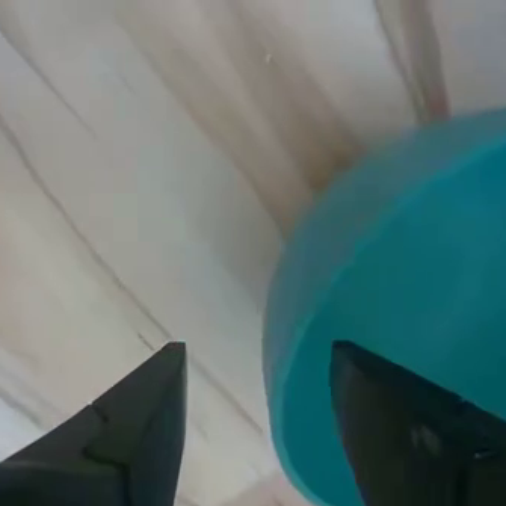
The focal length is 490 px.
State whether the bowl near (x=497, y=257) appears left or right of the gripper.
Right
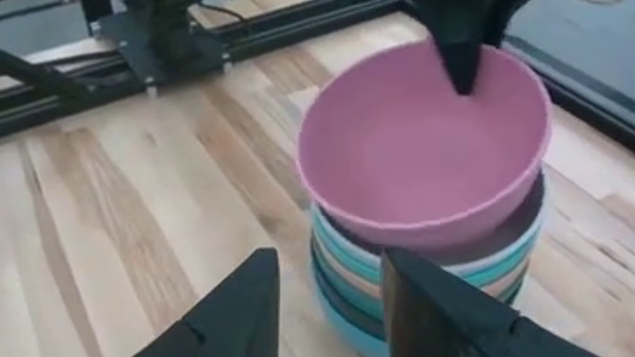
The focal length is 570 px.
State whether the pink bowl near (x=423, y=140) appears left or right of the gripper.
Right
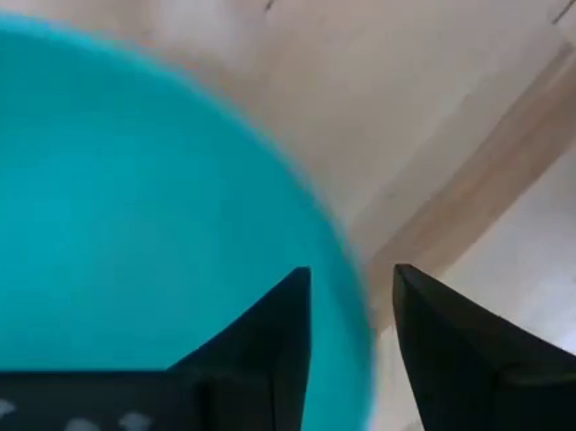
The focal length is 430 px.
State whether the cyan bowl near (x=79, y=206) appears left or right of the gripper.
Left
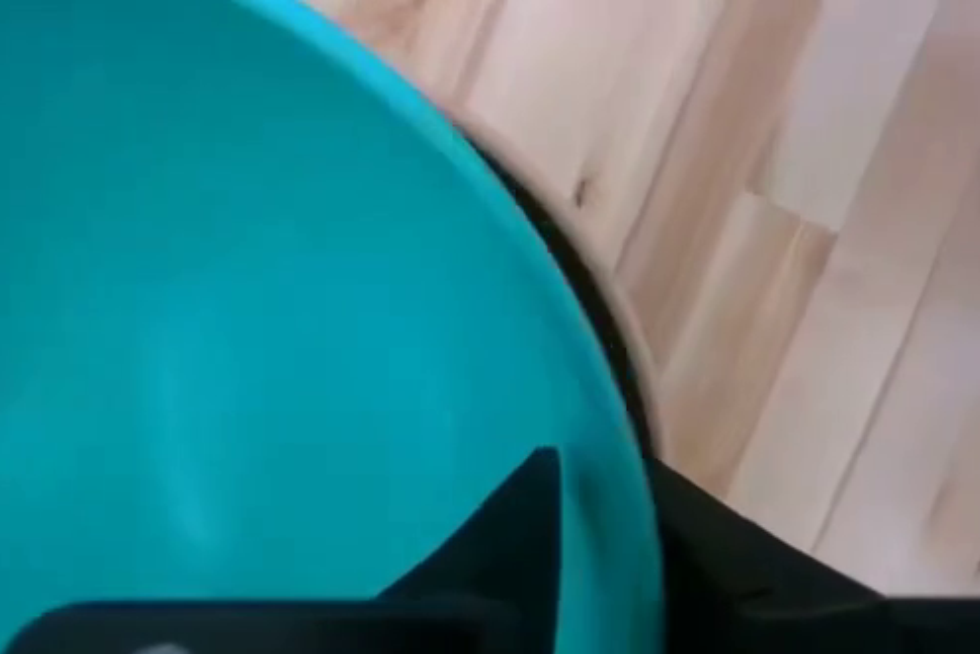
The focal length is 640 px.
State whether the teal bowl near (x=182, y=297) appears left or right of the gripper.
Left
